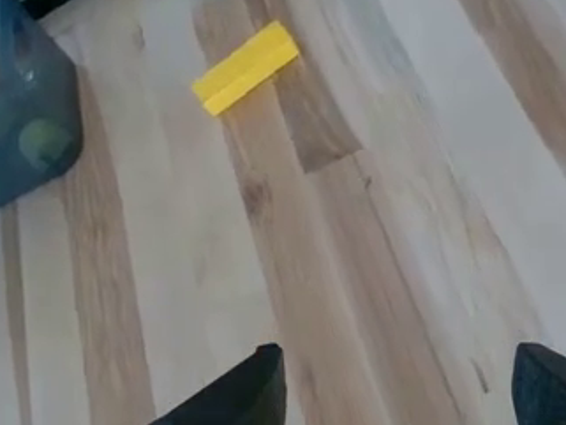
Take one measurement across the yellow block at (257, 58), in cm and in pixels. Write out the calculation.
Physical span: about 7.4 cm
Opposite edges: (201, 100), (289, 35)
Span in the image = sqrt((289 - 201)^2 + (100 - 35)^2) = 109 px
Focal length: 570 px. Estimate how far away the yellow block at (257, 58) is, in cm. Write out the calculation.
Distance from the camera = focal length * physical span / span in the image = 570 * 7.4 / 109 = 38.7 cm
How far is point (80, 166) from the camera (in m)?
0.427
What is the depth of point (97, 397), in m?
0.352
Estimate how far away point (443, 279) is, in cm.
30.2
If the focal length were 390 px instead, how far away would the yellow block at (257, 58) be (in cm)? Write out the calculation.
Distance from the camera = focal length * physical span / span in the image = 390 * 7.4 / 109 = 26.5 cm
